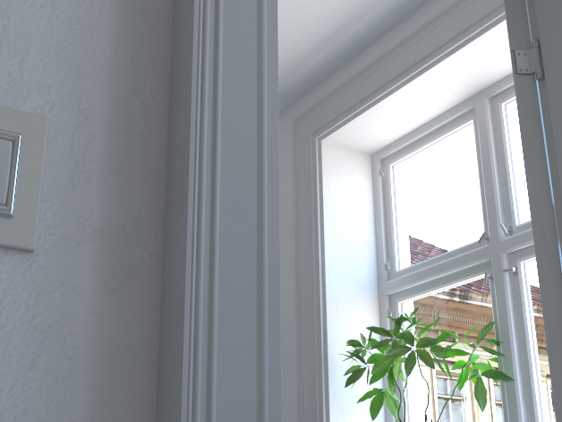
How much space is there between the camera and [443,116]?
3449 millimetres

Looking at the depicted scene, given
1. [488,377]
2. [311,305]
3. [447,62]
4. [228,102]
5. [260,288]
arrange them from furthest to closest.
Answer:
[311,305] > [447,62] > [488,377] > [228,102] > [260,288]

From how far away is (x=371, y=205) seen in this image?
3.72m

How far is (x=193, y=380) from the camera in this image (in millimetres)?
664

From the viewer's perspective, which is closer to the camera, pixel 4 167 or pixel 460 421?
pixel 4 167

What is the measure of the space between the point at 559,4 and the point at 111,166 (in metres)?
1.09

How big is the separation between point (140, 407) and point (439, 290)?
2766mm

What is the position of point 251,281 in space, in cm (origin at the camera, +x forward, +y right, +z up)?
(73, -3, -7)

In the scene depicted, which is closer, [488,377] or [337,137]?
[488,377]

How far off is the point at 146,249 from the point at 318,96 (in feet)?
10.1

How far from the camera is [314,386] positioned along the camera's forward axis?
330 centimetres

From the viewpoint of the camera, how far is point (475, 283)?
10.4ft

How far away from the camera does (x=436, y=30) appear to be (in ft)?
10.2

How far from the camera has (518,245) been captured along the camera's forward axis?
296 cm

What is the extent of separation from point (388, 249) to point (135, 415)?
301 cm

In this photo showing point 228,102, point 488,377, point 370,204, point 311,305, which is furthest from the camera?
point 370,204

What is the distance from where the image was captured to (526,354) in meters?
2.86

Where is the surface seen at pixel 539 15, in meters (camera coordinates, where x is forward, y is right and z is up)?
(1.56, 0.49, 0.37)

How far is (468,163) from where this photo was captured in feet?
11.0

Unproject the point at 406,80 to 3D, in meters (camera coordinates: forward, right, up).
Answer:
(3.22, 0.50, 0.52)

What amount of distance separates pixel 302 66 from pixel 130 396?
3.05 m

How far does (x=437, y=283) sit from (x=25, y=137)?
279 cm

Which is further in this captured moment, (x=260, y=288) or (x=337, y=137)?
(x=337, y=137)
